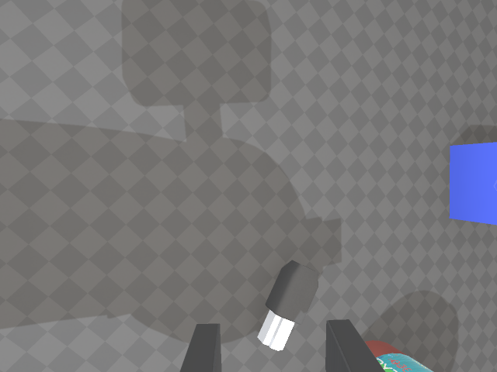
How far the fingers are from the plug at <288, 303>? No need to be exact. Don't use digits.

thirty-three millimetres

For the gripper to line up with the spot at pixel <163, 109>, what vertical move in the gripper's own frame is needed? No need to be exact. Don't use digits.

up by eighty-eight millimetres

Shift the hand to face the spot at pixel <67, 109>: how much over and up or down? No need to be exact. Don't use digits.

left by eighty-one millimetres, then up by eighty-seven millimetres

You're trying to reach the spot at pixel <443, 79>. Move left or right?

right

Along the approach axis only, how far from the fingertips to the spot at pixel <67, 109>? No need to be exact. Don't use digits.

twenty-five millimetres

